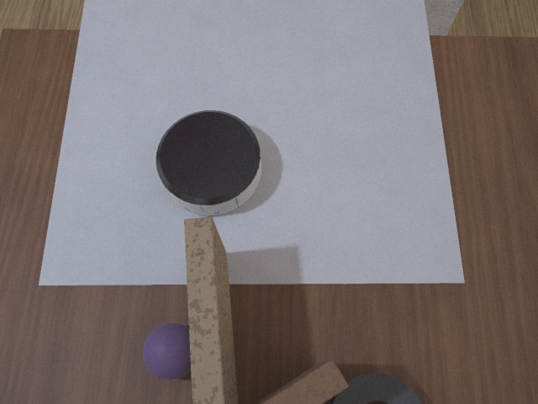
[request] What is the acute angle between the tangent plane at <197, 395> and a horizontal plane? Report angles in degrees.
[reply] Approximately 1°
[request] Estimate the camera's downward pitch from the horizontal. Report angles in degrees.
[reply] Approximately 70°
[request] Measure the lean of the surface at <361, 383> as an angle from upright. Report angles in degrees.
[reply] Approximately 90°
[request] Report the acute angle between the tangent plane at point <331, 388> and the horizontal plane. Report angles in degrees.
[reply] Approximately 0°
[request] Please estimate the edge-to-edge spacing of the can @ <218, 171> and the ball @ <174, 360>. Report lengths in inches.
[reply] Approximately 3.5 inches
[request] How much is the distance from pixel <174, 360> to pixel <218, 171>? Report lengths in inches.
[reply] Approximately 5.7 inches
